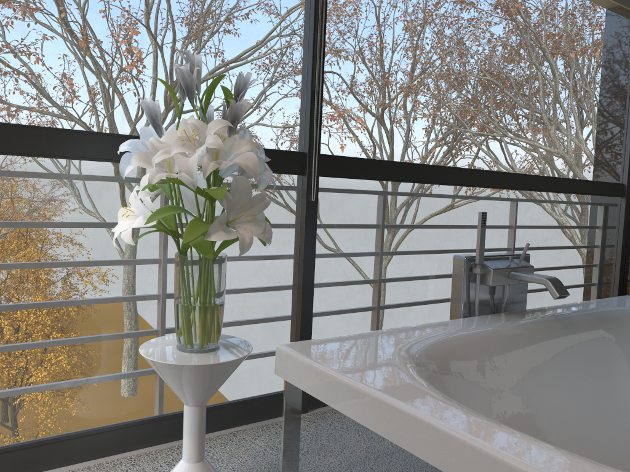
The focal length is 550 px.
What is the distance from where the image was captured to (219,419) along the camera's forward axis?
2073 mm

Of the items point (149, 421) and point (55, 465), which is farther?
point (149, 421)

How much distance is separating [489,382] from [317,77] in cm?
130

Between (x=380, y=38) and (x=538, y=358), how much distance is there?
1520 centimetres

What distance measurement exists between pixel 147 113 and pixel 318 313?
3.66 m

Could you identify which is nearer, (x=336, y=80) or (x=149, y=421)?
(x=149, y=421)

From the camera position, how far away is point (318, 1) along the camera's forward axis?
7.04ft

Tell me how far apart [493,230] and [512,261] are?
88.3 inches

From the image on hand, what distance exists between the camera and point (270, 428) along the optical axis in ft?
6.96

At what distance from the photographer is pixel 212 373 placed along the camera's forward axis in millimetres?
1406

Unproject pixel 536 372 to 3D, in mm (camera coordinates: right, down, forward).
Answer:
(742, 474, 1826)

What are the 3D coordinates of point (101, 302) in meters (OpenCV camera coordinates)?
(-1.94, 0.66, 4.96)

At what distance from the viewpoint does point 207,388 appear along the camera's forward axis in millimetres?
1449

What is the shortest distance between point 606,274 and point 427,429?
6705 mm

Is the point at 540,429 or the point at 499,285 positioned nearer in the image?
the point at 540,429

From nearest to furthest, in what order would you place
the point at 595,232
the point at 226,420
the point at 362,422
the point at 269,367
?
the point at 362,422, the point at 226,420, the point at 269,367, the point at 595,232

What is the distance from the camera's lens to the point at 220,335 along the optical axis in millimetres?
1507

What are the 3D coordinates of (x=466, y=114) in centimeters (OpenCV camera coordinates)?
(397, -306, 1429)

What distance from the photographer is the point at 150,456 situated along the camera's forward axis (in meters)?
1.86

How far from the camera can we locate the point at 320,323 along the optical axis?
11.6 feet

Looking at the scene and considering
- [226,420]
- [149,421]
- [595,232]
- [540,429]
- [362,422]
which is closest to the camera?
[362,422]

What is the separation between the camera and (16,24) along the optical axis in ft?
11.0

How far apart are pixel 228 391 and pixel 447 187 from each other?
6.96ft
